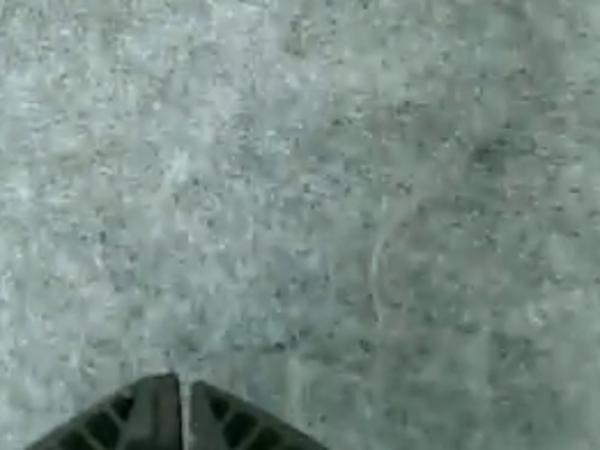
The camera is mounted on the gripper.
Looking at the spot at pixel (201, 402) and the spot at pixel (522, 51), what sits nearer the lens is the spot at pixel (201, 402).
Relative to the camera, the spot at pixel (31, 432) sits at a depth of 14.9 centimeters.
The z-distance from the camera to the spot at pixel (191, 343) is 15.5 centimeters.
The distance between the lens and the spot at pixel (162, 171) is 16.2 centimeters.
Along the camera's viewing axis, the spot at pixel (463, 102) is 16.9 centimeters out.
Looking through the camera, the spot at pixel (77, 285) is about 15.6 centimeters away.
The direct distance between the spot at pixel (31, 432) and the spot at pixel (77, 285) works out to 2.3 centimeters.
